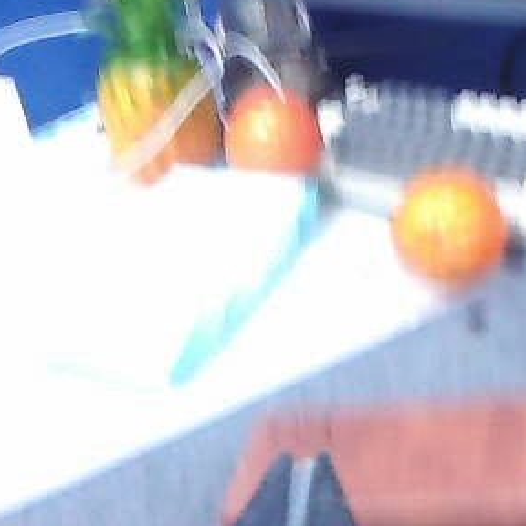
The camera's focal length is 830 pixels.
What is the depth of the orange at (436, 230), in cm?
54.1
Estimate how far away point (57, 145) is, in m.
0.772
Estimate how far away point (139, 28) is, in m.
0.691
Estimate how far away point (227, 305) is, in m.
0.522
